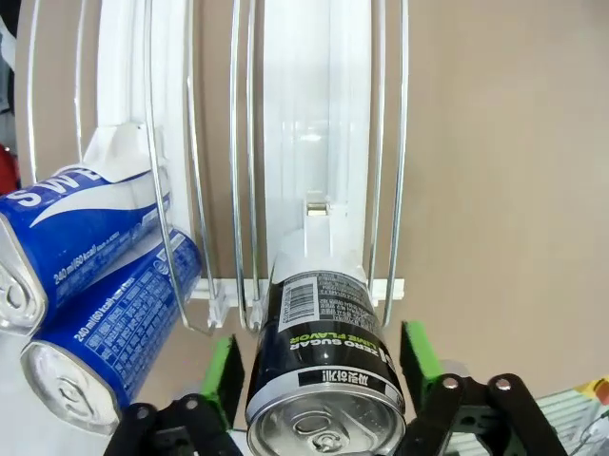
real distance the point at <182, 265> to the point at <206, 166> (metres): 0.065
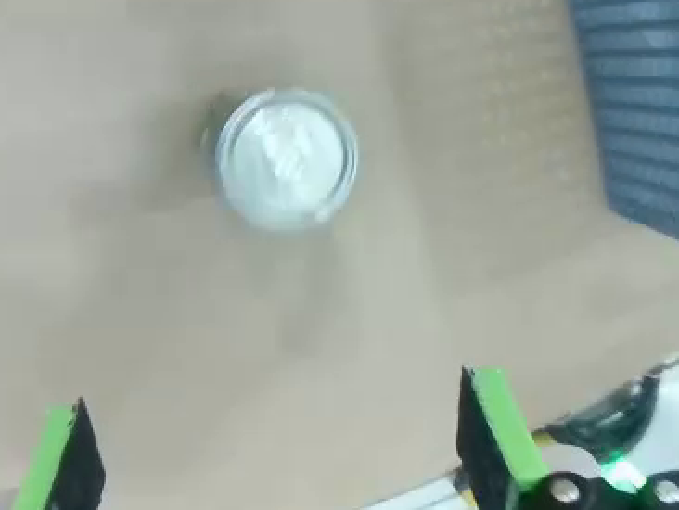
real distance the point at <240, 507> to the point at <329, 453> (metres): 0.073
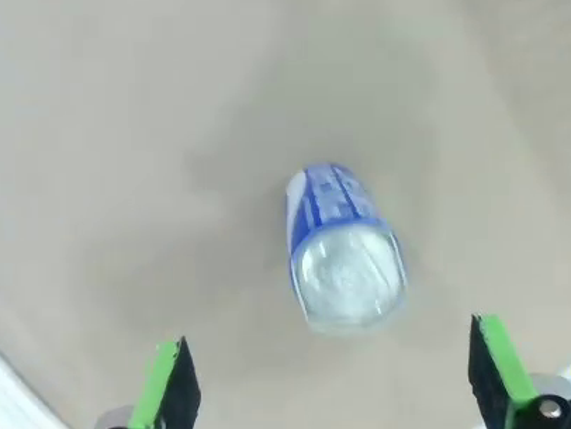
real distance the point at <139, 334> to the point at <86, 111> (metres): 0.166
